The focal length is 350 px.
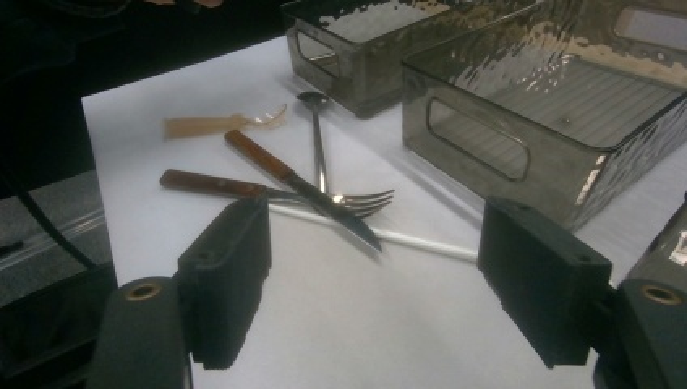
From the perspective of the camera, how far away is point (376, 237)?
24.3 centimetres

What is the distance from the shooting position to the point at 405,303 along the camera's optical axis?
0.676ft

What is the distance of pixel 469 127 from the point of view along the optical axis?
1.026 ft

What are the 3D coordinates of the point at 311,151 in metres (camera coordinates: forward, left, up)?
(0.322, 0.028, 0.039)

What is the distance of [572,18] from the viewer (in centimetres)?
36.6

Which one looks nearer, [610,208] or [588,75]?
[610,208]

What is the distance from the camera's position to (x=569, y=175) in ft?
0.624

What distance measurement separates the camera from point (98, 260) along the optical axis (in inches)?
43.20

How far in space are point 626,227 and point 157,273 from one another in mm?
313

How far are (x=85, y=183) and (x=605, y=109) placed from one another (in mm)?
1611

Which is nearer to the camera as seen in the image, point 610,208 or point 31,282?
point 610,208

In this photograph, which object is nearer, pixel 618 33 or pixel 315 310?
pixel 315 310

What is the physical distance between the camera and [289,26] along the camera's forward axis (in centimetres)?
38.7

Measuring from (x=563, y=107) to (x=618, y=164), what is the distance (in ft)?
0.523

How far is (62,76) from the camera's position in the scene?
106.0 centimetres

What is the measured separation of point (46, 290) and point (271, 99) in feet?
0.943

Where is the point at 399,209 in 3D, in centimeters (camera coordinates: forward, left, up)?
(25.9, -4.1, -1.1)

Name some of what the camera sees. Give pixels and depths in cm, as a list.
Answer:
- metal spoon [315,133]: 32.9 cm
- fork [362,198]: 26.7 cm
- wooden-handled knife [279,172]: 28.9 cm
- pale plastic spoon [216,123]: 36.1 cm
